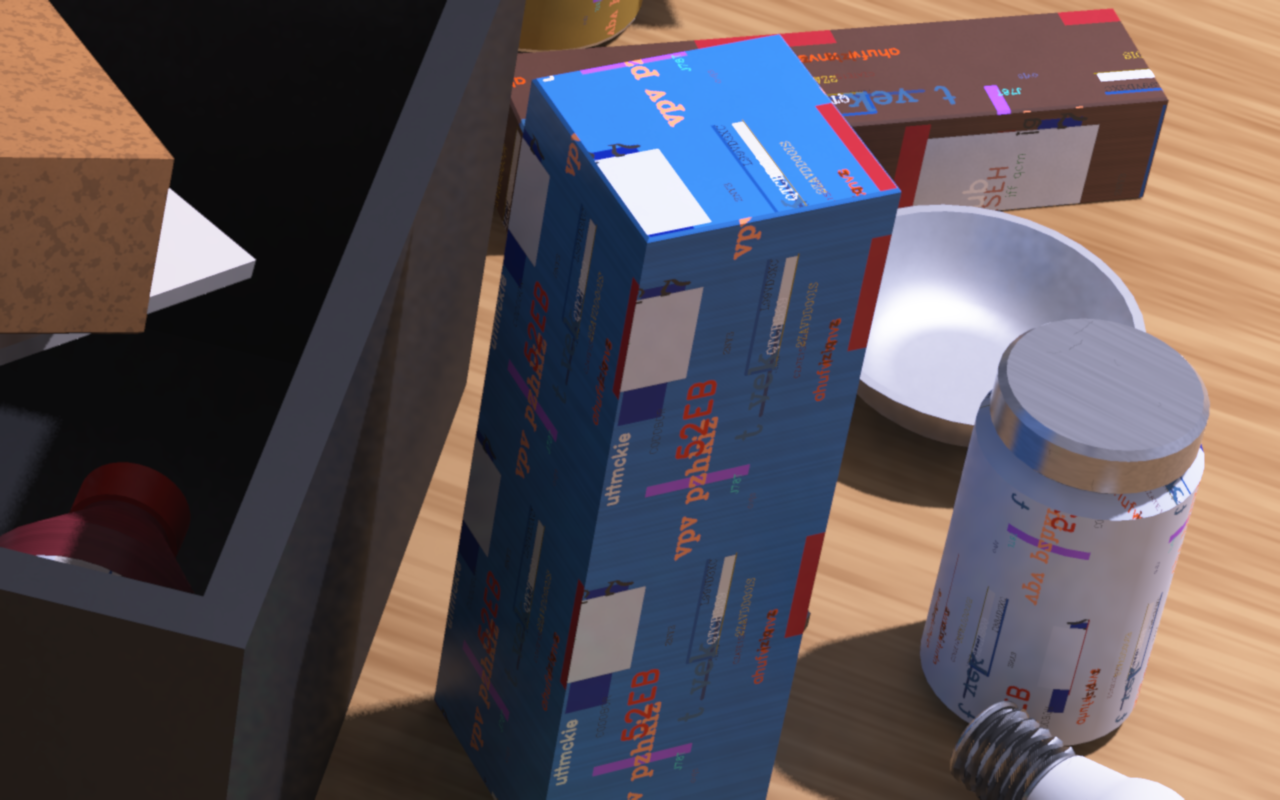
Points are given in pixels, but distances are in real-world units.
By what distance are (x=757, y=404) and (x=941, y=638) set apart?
6.07 inches

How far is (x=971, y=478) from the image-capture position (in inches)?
50.25

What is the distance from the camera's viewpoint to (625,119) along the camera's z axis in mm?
1154

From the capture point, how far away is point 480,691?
1.265m

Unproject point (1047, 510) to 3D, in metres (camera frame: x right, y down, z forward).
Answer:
(0.104, 0.028, 1.255)

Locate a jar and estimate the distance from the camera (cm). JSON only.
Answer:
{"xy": [1067, 527], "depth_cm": 125.6}

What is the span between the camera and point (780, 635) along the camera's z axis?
1.238 metres

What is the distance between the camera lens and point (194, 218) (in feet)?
4.065

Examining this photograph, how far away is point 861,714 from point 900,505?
0.285ft

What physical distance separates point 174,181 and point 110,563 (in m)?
0.163

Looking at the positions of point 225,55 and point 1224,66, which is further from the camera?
point 1224,66

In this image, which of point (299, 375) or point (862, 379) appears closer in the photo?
point (299, 375)

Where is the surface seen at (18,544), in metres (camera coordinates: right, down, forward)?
(-0.156, 0.036, 1.232)

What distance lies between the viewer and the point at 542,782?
1.239 meters

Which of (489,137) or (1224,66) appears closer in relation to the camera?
(489,137)

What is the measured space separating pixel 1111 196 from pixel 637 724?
1.091 ft

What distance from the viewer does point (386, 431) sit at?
4.016 feet

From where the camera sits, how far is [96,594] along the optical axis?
3.486ft
